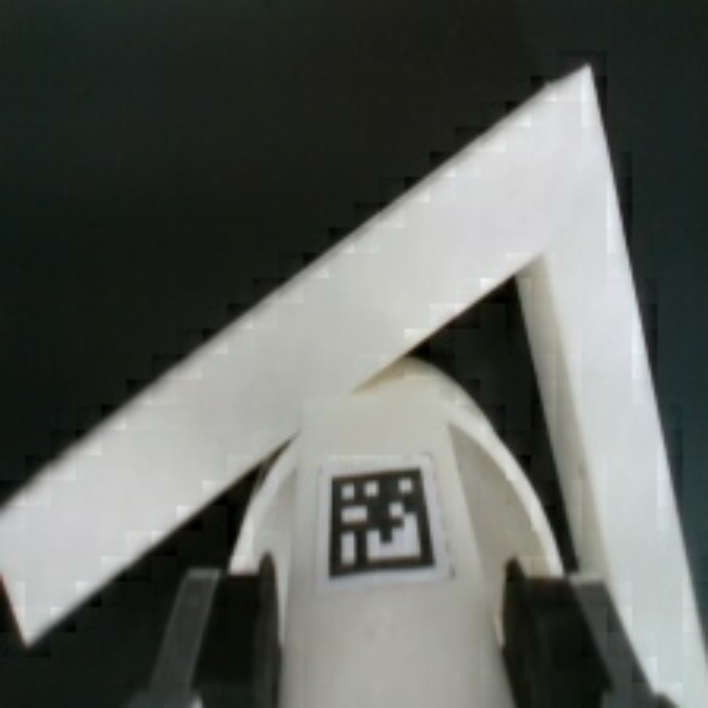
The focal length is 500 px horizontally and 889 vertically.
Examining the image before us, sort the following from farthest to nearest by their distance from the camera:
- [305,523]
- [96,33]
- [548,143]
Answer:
[96,33], [548,143], [305,523]

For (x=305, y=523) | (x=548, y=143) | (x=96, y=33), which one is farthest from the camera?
(x=96, y=33)

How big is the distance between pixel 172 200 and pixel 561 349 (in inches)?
4.60

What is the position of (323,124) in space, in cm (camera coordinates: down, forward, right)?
(-3.9, 15.4, -1.1)

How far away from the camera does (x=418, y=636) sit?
77 mm

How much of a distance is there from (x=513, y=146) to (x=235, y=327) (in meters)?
0.076

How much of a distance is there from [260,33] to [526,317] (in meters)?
0.096

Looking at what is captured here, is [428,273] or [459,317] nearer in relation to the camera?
[428,273]

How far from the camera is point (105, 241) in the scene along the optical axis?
15.7 centimetres

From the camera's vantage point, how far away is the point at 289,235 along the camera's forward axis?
0.157 metres

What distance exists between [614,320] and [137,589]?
0.504 ft

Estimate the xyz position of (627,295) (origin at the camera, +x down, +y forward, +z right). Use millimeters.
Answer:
(-8, 130, 69)

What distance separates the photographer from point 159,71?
0.152m

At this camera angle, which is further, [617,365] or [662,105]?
[662,105]

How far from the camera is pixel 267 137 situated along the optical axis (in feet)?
0.507

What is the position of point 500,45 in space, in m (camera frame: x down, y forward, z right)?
(-0.052, 0.153, 0.043)

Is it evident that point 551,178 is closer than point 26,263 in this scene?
Yes

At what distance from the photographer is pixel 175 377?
0.130 meters

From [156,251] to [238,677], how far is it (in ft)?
0.350

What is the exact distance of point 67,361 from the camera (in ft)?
0.526

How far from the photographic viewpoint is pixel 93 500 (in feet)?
0.437

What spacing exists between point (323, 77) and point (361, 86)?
1.2 centimetres

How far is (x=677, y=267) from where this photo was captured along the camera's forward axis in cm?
16.0
